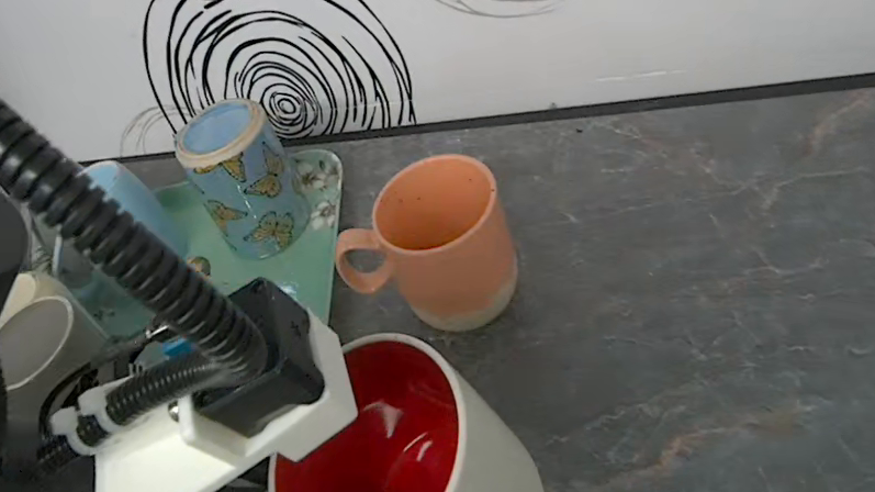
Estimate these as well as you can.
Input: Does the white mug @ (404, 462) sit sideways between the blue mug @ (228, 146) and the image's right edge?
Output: yes
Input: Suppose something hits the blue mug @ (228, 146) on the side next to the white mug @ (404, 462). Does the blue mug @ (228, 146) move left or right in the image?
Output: left
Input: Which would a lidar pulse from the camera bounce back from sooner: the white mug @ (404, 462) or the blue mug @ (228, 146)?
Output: the white mug
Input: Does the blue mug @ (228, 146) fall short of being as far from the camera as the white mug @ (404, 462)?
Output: no
